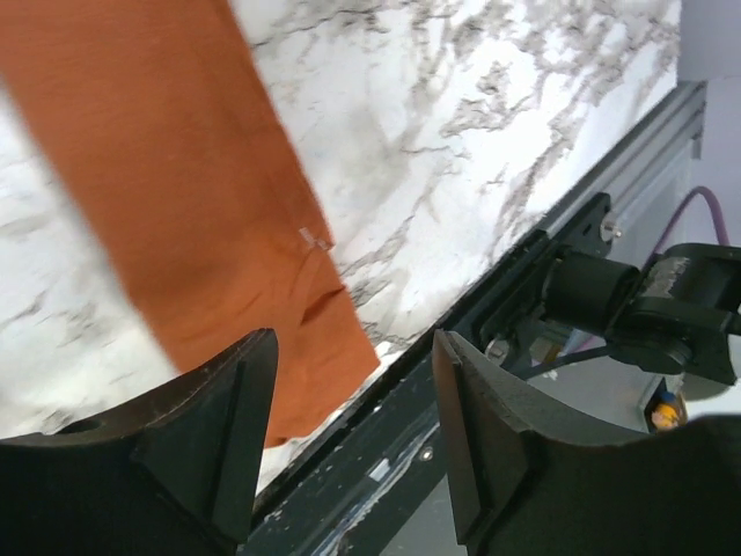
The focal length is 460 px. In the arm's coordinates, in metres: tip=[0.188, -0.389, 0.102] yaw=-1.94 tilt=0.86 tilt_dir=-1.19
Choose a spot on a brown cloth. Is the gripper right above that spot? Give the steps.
Brown cloth: at (142, 101)
Spot straight below the gripper: (241, 279)
Offset right in the image ≈ -0.032 m
Offset up in the image ≈ 0.075 m
Image right, in the arm's axes = (cos(yaw), sin(yaw)) = (cos(-1.94), sin(-1.94)) = (-0.361, -0.933)
Image up, in the arm's axes = (-sin(yaw), cos(yaw)) = (0.933, -0.361)
Move = offset right × image right + offset up × image up = -0.032 × (-0.361, -0.933) + 0.075 × (0.933, -0.361) = (0.082, 0.003) m
New position = tip + move = (0.188, -0.389) + (0.082, 0.003) = (0.270, -0.386) m
Distance to move = √(0.082² + 0.003²) = 0.082 m
Lined up (within 0.02 m)? 0.082 ≥ 0.02, so no
